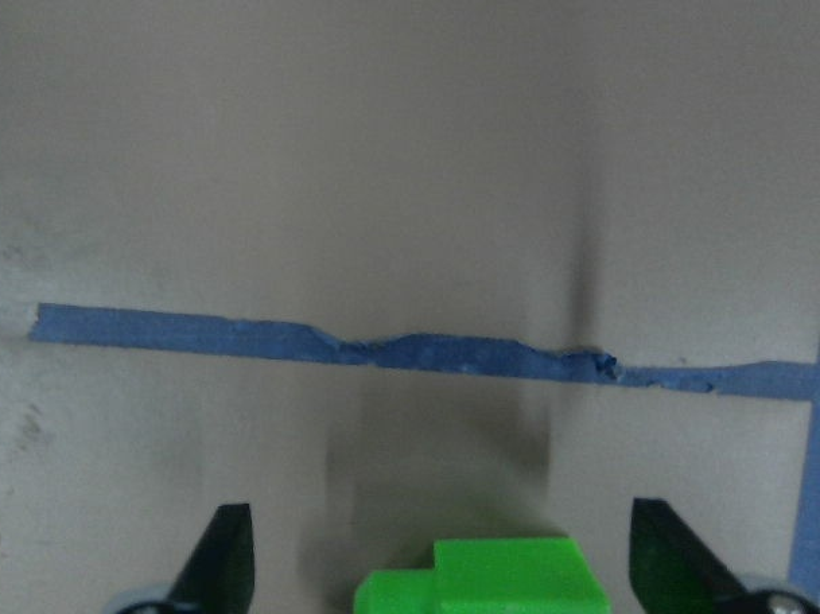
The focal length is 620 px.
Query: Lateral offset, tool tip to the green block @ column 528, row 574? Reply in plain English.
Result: The lateral offset of the green block @ column 528, row 574 from the gripper fingertips is 0.021m right.
